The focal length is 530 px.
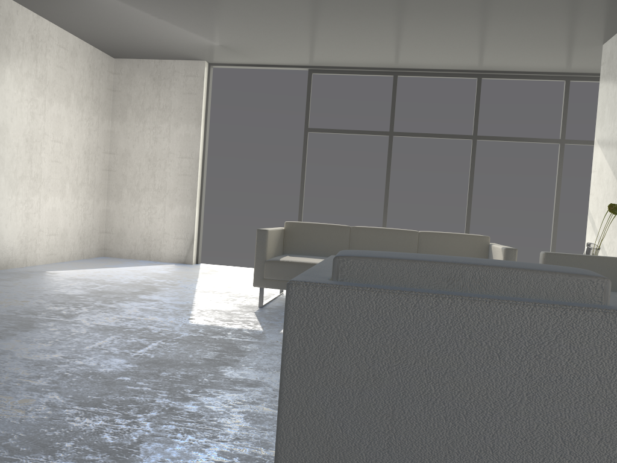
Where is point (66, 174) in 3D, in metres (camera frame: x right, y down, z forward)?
(-2.68, -0.63, 5.91)

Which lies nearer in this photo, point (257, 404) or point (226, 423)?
point (226, 423)

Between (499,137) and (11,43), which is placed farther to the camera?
(499,137)

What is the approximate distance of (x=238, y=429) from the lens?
1.79 meters

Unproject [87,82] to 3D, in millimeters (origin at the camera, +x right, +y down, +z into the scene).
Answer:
(-2555, -1718, 6182)

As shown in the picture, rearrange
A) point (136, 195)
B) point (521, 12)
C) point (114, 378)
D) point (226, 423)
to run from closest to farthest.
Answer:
point (226, 423), point (114, 378), point (521, 12), point (136, 195)

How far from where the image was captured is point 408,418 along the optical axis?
42.8 inches

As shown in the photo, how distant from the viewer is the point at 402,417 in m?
1.09

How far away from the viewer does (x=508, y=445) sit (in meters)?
1.06

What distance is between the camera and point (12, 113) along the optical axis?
5.03 m

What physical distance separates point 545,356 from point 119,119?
21.5ft

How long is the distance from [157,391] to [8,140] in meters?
3.94

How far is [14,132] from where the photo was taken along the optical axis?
5075 millimetres

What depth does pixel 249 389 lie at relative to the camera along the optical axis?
86.1 inches

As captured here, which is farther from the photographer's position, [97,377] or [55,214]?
[55,214]

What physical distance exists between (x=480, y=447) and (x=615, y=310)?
1.23ft

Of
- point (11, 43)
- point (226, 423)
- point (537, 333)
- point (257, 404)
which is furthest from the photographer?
point (11, 43)

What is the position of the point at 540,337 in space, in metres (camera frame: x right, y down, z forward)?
(0.45, 0.21, 1.04)

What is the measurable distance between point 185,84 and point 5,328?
171 inches

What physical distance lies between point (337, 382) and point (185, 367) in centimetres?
149

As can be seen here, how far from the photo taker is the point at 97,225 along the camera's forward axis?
661 centimetres

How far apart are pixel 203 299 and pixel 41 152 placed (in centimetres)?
267

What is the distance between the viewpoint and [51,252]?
576 centimetres
